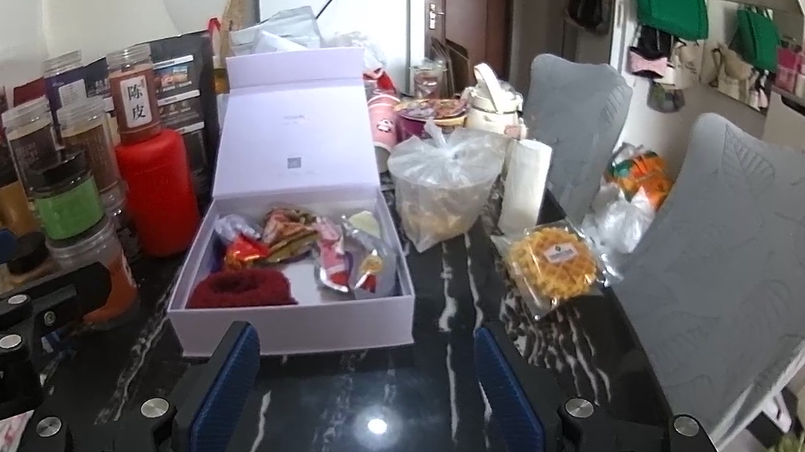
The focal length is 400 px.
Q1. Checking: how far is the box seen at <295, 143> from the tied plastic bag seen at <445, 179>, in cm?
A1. 22.0cm

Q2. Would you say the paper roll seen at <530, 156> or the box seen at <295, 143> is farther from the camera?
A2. It would be the box.

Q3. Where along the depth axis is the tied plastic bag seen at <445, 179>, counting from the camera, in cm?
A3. It's roughly 46.2cm from the lens.

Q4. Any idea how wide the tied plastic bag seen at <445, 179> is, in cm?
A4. About 12.0cm, judging by the image.

